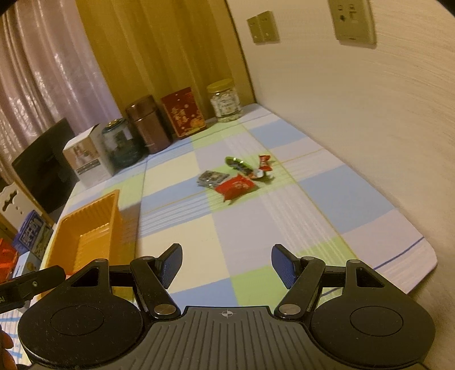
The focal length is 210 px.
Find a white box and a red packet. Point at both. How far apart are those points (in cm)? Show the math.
White box: pixel (84, 152), depth ≈ 60.3 cm
Red packet: pixel (236, 186), depth ≈ 40.1 cm
Difference across the image ≈ 52.1 cm
Depth difference = 60.3 − 40.1 = 20.2 cm
Total distance = √(difference across the image² + depth difference²) = √(52.1² + 20.2²) = 55.9 cm
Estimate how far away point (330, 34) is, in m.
0.245
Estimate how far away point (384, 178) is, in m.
0.288
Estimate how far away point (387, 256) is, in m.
0.228
